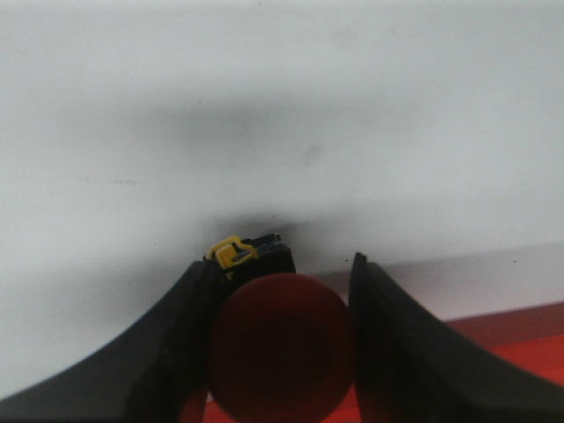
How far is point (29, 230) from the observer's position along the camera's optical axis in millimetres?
176

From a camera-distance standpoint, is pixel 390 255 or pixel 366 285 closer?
pixel 366 285

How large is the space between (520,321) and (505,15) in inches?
5.82

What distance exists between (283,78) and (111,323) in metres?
0.130

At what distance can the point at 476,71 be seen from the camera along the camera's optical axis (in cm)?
21.4

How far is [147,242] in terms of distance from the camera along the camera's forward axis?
186mm

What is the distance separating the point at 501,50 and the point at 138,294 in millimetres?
207

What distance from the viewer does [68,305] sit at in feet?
0.592

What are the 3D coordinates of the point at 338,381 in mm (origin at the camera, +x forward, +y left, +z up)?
(103, -13, -45)

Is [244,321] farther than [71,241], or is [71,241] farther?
[71,241]

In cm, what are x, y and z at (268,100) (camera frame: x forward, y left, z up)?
(19.4, 0.6, 4.1)

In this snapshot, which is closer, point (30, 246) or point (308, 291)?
point (308, 291)

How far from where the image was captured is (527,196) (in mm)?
219

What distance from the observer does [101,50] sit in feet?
0.590

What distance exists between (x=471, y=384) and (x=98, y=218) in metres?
0.159

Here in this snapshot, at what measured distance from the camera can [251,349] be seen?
0.332 ft

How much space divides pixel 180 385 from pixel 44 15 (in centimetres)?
16.0

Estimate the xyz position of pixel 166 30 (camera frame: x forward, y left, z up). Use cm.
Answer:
(18.5, 5.0, 6.9)

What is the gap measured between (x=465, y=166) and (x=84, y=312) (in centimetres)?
18.6

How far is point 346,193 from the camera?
0.203 meters

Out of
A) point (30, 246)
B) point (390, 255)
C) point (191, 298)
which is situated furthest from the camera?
point (390, 255)

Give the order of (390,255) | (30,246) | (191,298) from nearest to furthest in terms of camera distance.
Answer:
(191,298) < (30,246) < (390,255)

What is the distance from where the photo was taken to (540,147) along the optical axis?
0.221m
